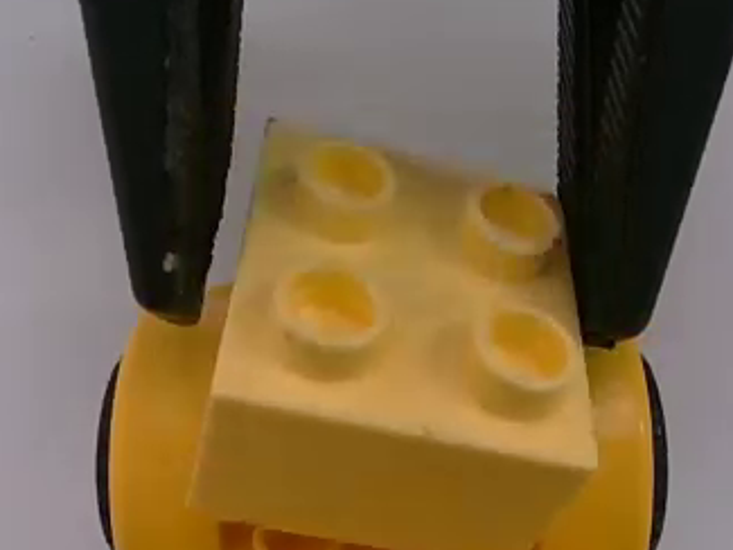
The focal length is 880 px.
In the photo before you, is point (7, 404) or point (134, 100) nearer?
point (134, 100)

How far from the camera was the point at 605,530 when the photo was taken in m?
0.088

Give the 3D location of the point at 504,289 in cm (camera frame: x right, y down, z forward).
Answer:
(1.3, 0.1, 8.2)

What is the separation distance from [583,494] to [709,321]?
0.062 meters

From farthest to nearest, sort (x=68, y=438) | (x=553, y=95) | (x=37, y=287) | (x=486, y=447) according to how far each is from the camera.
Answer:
(x=553, y=95) → (x=37, y=287) → (x=68, y=438) → (x=486, y=447)

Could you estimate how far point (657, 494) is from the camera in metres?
0.096

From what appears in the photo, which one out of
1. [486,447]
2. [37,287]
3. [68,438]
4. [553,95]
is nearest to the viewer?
[486,447]

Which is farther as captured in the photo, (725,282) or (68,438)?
(725,282)

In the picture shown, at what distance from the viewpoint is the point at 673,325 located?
13.8 cm

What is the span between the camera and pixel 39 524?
0.114 metres

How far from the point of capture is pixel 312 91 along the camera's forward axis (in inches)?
7.14

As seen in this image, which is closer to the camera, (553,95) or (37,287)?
(37,287)

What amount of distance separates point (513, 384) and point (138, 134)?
0.037 meters

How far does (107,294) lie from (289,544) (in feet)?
0.226

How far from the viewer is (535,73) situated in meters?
0.185

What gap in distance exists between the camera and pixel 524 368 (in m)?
0.075

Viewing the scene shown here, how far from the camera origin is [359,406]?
0.232ft

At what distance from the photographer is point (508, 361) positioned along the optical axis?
7.5 centimetres

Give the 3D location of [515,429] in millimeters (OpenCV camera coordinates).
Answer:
(12, 13, 72)

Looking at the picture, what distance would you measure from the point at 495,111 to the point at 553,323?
0.106 m

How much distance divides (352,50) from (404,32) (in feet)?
0.043

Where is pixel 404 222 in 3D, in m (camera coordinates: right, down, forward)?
(0.004, -0.005, 0.085)

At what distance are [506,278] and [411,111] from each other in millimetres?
99
